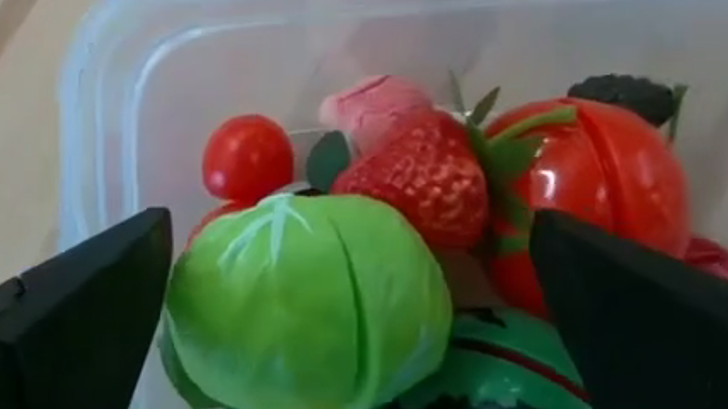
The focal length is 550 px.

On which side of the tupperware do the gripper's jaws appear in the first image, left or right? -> left
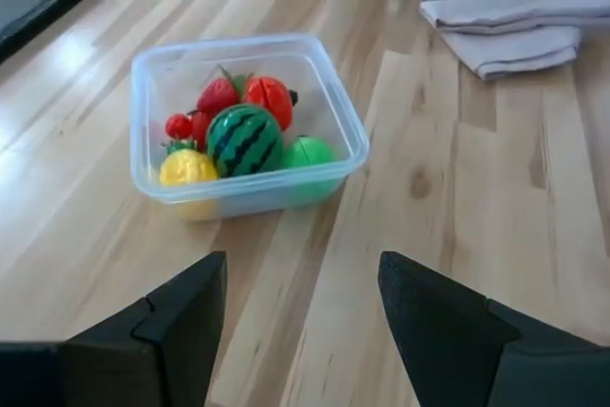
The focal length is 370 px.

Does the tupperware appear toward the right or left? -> left
